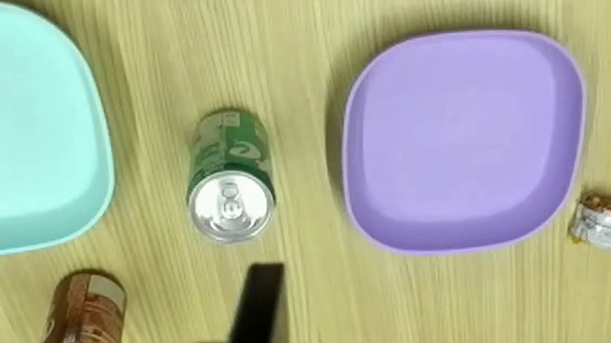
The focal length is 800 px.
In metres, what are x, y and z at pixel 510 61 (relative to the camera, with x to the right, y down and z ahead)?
(0.152, -0.081, 0.594)

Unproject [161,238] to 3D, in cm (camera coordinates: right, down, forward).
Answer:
(-11.2, 5.3, 63.8)

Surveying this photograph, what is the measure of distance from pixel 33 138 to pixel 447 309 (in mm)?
366

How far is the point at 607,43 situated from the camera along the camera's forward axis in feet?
1.95

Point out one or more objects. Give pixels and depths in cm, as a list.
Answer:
- purple plate (465,134): 61.8 cm
- green can (230,149): 52.4 cm
- brown can (87,313): 59.3 cm

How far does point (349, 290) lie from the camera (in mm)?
679

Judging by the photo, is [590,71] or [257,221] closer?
[257,221]

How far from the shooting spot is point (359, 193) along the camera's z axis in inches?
24.63

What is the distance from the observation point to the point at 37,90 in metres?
0.57

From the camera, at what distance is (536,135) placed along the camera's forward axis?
0.62 metres

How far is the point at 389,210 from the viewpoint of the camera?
64.4 centimetres

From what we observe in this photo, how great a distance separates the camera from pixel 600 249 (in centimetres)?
68.3

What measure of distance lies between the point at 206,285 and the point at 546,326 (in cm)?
31.0

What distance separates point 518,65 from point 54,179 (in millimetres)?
352

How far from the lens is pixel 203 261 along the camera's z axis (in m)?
0.65

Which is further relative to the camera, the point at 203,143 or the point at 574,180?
the point at 574,180

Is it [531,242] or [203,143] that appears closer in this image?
[203,143]

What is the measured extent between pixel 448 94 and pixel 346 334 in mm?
235
